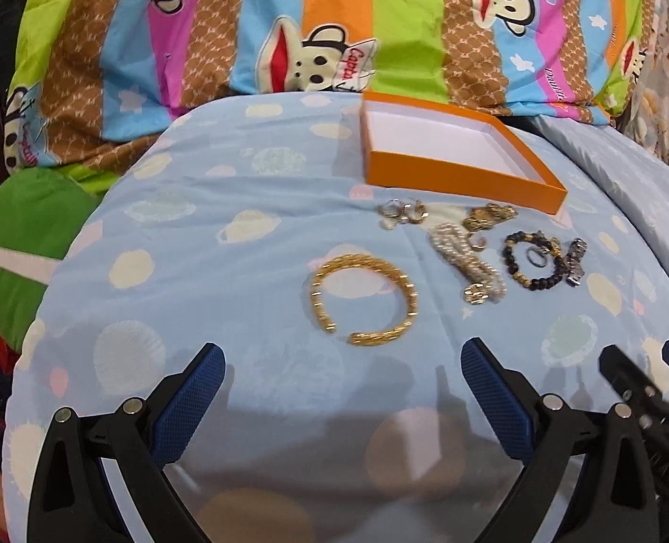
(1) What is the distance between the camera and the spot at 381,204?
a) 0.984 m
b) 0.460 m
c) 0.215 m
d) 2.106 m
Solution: c)
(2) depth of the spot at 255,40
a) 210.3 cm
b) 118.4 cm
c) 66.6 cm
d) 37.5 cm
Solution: d)
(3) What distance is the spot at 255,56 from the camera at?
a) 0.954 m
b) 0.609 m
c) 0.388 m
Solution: c)
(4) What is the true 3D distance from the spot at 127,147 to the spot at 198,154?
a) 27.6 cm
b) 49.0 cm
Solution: a)
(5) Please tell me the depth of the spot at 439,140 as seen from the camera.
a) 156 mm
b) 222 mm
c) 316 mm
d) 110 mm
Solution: c)
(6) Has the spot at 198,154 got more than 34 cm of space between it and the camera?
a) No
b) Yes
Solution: a)
